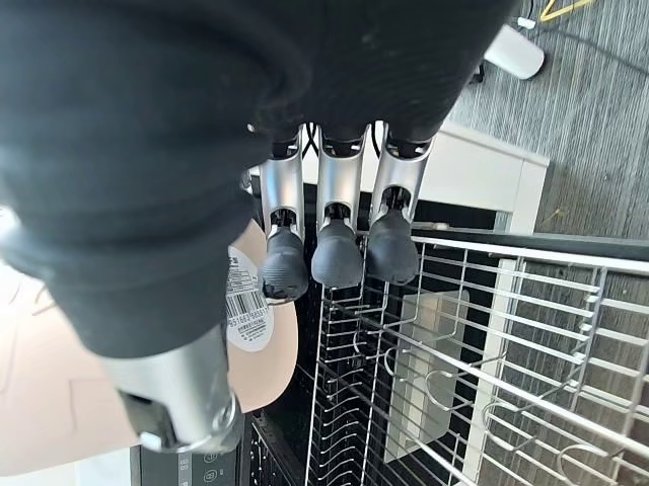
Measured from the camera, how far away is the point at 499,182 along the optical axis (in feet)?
1.739

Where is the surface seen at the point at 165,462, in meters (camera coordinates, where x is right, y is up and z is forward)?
(-0.145, -0.205, 0.325)

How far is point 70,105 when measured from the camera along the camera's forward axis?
1.58 inches

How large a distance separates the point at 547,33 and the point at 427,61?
0.836m

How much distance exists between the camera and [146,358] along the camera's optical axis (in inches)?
2.44

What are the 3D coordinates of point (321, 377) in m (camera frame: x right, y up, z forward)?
(0.017, -0.160, 0.435)

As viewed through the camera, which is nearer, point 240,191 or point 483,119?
point 240,191

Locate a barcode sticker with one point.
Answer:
(248, 313)

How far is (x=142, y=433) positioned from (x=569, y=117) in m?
0.811

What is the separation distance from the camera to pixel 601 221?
56.5 centimetres

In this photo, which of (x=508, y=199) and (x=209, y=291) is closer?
(x=209, y=291)

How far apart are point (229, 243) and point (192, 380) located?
0.032 m

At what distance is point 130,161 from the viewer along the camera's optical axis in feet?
0.147

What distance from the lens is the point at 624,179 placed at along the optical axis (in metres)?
0.540

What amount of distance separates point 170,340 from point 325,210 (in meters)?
0.092

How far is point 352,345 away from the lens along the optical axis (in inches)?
17.59

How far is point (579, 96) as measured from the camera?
59.2cm

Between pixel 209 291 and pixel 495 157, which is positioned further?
pixel 495 157
